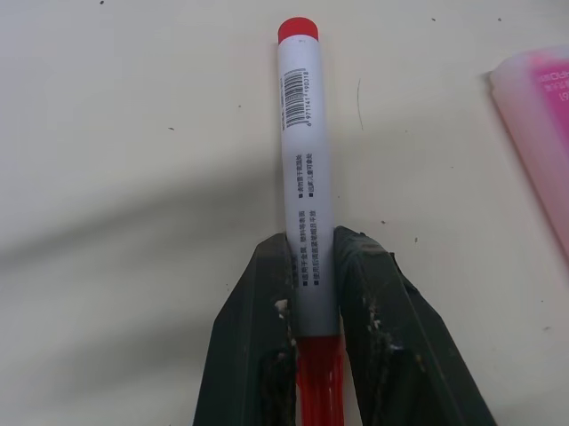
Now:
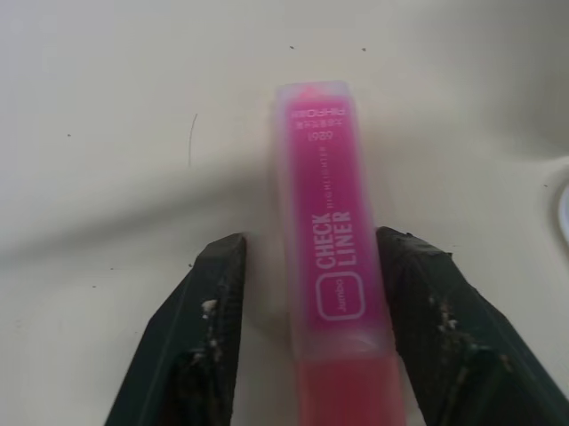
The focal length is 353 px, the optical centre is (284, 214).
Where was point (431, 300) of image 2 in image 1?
on the gripper
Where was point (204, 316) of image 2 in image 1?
on the gripper
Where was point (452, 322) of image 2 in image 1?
on the gripper
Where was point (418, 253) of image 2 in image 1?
on the gripper
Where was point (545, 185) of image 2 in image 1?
out of view
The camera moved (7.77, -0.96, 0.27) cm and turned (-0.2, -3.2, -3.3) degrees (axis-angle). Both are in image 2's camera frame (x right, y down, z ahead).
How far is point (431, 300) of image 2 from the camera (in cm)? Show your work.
Same point in image 1: it moves with the camera, so can't triangulate
Depth ≈ 7.1 cm
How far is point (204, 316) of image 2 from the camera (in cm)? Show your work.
Same point in image 1: it moves with the camera, so can't triangulate
Depth ≈ 6.5 cm
